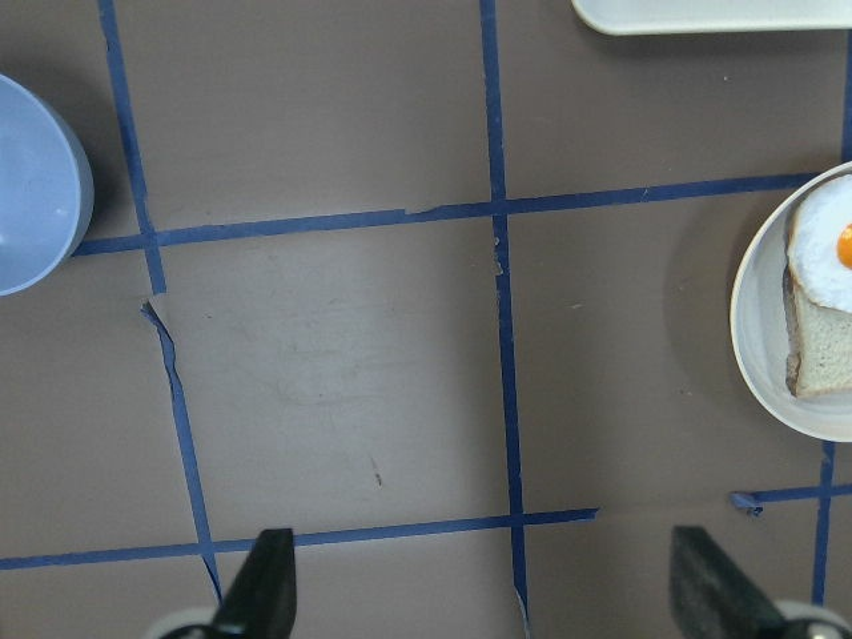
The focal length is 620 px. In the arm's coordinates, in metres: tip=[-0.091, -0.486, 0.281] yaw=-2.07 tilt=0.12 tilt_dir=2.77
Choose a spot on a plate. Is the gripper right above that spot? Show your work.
Plate: pixel (759, 320)
Spot straight below the gripper: (441, 315)
Gap right in the picture: about 0.222 m
Gap up in the picture: about -0.002 m
Picture right, in the arm's axes = (cos(yaw), sin(yaw)) = (cos(-2.07), sin(-2.07)) = (-0.479, -0.878)
Picture up, in the arm's axes = (-sin(yaw), cos(yaw)) = (0.878, -0.479)
Move = gap right * picture right + gap up * picture up = 0.222 * (-0.479, -0.878) + (-0.002) * (0.878, -0.479) = (-0.108, -0.194) m
Goal = tip + move = (-0.091, -0.486) + (-0.108, -0.194) = (-0.199, -0.680) m
Length of the move = sqrt((-0.108)^2 + (-0.194)^2) = 0.222 m
Lined up (within 0.02 m)? 0.222 >= 0.02, so no
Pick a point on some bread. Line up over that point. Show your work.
Bread: pixel (818, 329)
Spot straight below the gripper: (441, 315)
Gap right in the picture: about 0.260 m
Gap up in the picture: about -0.007 m
Picture right, in the arm's axes = (cos(yaw), sin(yaw)) = (cos(-2.07), sin(-2.07)) = (-0.479, -0.878)
Picture up, in the arm's axes = (-sin(yaw), cos(yaw)) = (0.878, -0.479)
Move = gap right * picture right + gap up * picture up = 0.260 * (-0.479, -0.878) + (-0.007) * (0.878, -0.479) = (-0.131, -0.225) m
Goal = tip + move = (-0.091, -0.486) + (-0.131, -0.225) = (-0.222, -0.711) m
Length of the move = sqrt((-0.131)^2 + (-0.225)^2) = 0.260 m
Lined up already (within 0.02 m)? 0.260 >= 0.02, so no
